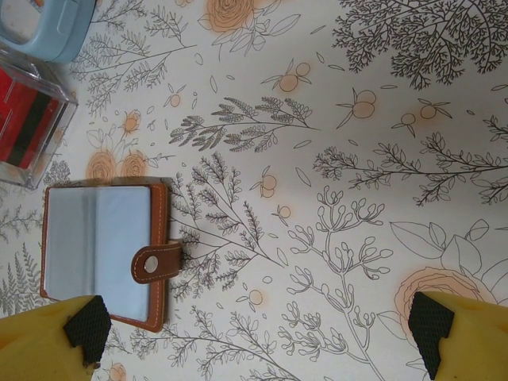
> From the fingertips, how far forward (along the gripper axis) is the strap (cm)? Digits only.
9.2
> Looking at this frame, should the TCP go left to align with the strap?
Yes
